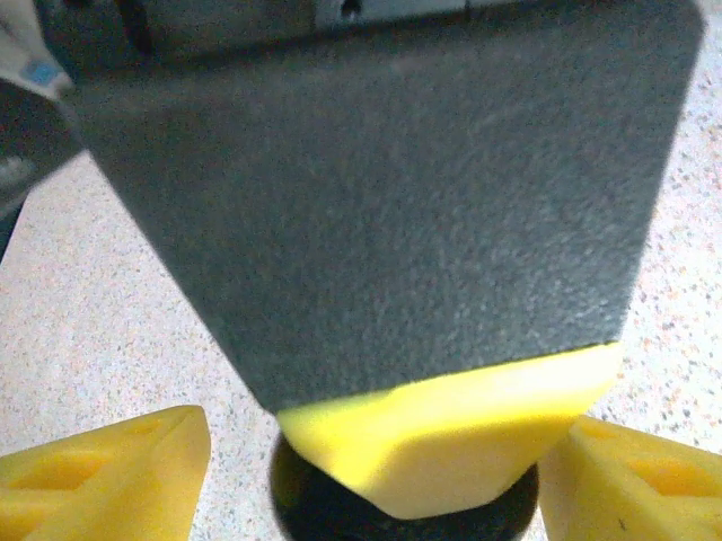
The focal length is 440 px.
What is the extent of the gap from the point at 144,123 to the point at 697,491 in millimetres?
83

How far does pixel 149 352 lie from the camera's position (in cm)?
36.3

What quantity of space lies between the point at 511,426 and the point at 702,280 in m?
0.23

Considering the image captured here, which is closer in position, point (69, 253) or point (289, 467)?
point (289, 467)

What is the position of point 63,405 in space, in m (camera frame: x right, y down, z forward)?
(-0.265, 0.121, 0.387)

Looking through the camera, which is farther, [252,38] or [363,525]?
[363,525]

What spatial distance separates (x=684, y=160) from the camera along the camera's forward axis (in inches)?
9.27

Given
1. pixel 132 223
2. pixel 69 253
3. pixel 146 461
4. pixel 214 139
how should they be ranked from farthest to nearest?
pixel 69 253 > pixel 132 223 > pixel 146 461 > pixel 214 139

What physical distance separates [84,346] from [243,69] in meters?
0.45

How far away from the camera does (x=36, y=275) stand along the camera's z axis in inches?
18.72

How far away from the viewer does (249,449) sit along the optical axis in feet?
0.96

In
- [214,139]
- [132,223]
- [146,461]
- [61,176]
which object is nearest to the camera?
[214,139]

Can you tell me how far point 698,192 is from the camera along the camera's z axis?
228 mm

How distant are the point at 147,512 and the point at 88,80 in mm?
64

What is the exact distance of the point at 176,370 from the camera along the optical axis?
13.53 inches

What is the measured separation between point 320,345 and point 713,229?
25.6 cm

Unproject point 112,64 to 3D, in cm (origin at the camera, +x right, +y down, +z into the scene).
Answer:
(-2.4, -2.0, 4.2)

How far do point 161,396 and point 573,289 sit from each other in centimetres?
36.0

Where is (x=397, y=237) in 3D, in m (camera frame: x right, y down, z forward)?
(0.003, -0.003, 0.040)

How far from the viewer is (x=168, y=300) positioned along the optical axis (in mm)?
373

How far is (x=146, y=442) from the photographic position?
0.07 m

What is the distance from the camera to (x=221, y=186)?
37mm
